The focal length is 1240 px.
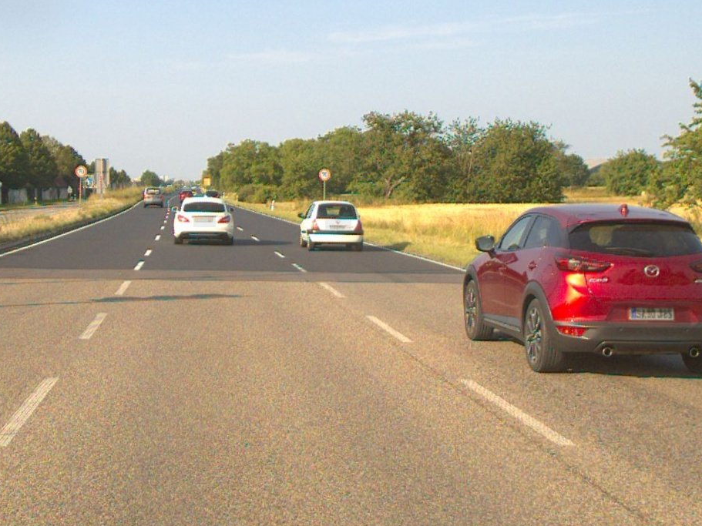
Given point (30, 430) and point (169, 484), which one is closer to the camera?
point (169, 484)

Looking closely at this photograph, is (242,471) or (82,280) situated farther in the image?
(82,280)

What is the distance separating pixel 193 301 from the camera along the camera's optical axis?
18.6m

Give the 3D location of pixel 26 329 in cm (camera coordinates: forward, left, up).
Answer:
(1423, 377, -75)

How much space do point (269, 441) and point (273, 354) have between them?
4.61 metres

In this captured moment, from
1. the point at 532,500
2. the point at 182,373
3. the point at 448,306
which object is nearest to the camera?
the point at 532,500

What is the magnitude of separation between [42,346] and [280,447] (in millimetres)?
5476

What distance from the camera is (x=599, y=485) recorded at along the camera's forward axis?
7.01 m

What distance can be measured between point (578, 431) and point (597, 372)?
2.99 m

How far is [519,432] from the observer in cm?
864

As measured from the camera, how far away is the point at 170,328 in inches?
581

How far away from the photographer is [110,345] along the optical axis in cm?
1293

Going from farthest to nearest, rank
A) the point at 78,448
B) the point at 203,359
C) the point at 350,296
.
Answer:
the point at 350,296 → the point at 203,359 → the point at 78,448

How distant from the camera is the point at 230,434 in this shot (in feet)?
27.0

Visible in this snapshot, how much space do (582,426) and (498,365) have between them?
3.25 metres

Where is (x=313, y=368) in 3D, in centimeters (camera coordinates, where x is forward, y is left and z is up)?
(1165, 35, -93)

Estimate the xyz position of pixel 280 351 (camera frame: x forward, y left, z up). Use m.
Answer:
(12.83, 0.73, -0.87)

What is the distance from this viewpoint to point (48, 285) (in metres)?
21.0

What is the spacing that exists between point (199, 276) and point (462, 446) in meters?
16.3

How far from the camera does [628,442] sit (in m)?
8.50

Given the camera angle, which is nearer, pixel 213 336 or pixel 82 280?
pixel 213 336

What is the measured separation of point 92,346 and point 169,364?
59.1 inches

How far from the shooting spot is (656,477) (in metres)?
7.38
